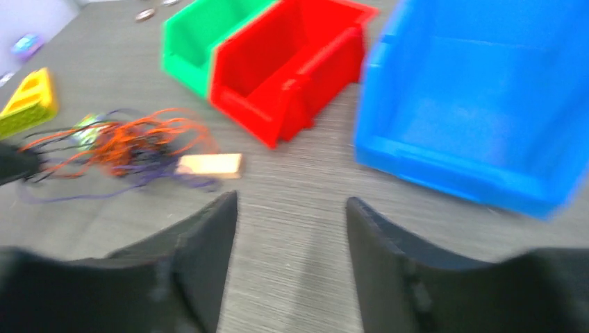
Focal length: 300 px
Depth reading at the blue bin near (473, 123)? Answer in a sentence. Along the camera's viewing axis, the blue bin near (473, 123) is 304 mm out.
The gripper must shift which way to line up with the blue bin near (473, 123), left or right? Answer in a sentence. The blue bin near (473, 123) lies to the gripper's right.
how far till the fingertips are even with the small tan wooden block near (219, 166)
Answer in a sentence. The approach depth from the fingertips to the small tan wooden block near (219, 166) is about 129 mm.
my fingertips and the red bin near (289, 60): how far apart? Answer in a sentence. Right now, the red bin near (289, 60) is 310 mm from the gripper tips.
